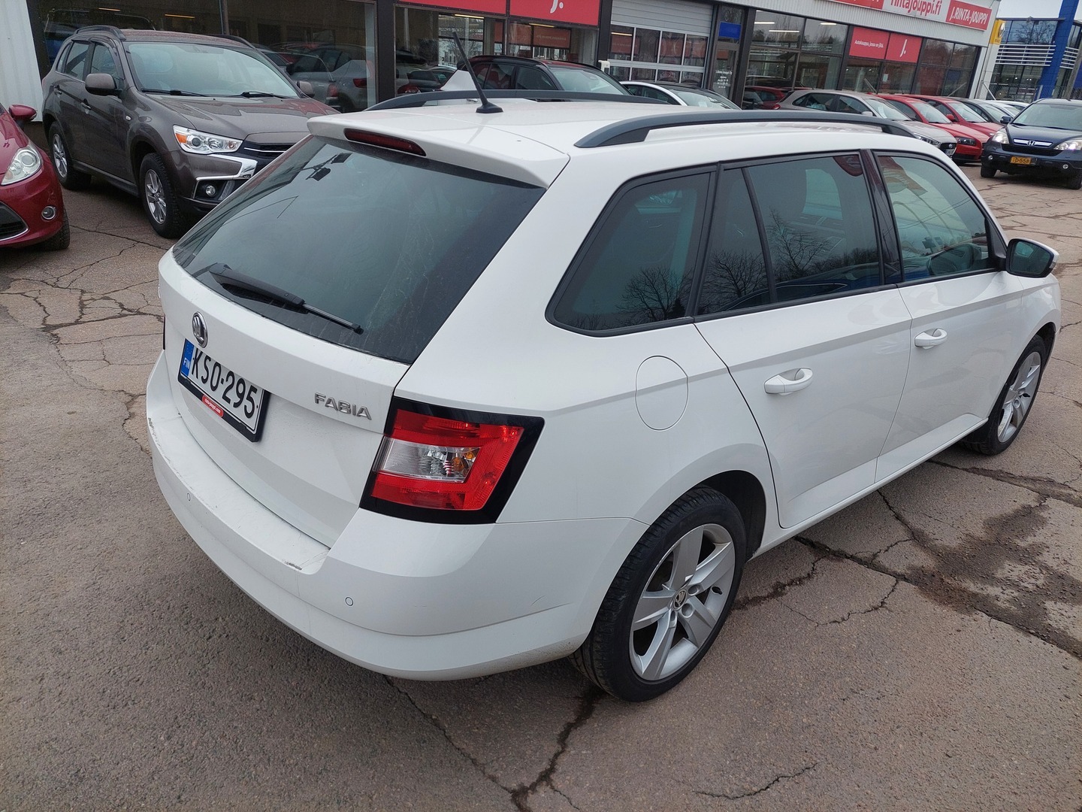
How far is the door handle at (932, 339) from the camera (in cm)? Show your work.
Opposite edges: (914, 342), (947, 334)
True span ≈ 11.0 cm
Span in the image = sqrt((947 - 914)^2 + (342 - 334)^2) = 34 px
Focal length ≈ 780 px
Distance = focal length * true span / span in the image = 780 * 11.0 / 34 = 252.4 cm
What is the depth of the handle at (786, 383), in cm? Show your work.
Opposite edges: (764, 389), (812, 375)
True span ≈ 12.7 cm
Span in the image = sqrt((812 - 764)^2 + (389 - 375)^2) = 50 px
Distance = focal length * true span / span in the image = 780 * 12.7 / 50 = 198.1 cm
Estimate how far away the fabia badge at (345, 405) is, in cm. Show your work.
Opposite edges: (314, 398), (370, 415)
True span ≈ 10.9 cm
Span in the image = sqrt((370 - 314)^2 + (415 - 398)^2) = 59 px
Distance = focal length * true span / span in the image = 780 * 10.9 / 59 = 144.1 cm
